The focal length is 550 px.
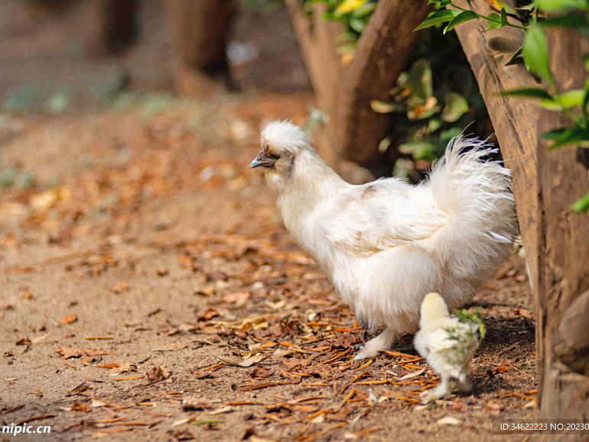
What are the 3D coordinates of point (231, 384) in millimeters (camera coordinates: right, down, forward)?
(-316, 812, 2710)

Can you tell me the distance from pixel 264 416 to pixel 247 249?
2.57 meters

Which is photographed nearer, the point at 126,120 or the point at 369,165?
the point at 369,165

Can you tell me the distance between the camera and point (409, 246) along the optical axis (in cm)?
279

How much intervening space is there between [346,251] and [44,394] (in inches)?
66.2

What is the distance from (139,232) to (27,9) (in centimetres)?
1018

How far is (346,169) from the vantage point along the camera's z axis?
5.20 meters

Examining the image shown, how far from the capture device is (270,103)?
8361 mm

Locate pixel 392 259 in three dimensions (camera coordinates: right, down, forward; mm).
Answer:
(497, 197, 2786)

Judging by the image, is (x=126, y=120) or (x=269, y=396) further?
(x=126, y=120)

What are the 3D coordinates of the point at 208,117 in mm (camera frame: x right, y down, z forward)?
(-1203, -1437, 7567)

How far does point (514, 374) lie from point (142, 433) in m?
1.71

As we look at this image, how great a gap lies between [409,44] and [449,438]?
2467 mm

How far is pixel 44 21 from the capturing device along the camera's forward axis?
1261 centimetres

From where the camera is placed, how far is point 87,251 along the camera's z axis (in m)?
4.80

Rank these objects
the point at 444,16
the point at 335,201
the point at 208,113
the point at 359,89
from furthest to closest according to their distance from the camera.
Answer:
the point at 208,113
the point at 359,89
the point at 335,201
the point at 444,16

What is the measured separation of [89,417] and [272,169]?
1.66 meters

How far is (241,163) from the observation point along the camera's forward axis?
6.48 metres

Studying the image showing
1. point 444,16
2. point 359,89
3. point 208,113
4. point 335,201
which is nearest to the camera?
point 444,16

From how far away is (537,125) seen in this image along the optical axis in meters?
2.33

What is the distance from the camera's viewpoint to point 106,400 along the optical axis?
2550 mm

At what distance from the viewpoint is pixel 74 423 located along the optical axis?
232cm

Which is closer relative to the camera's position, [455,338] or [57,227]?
[455,338]
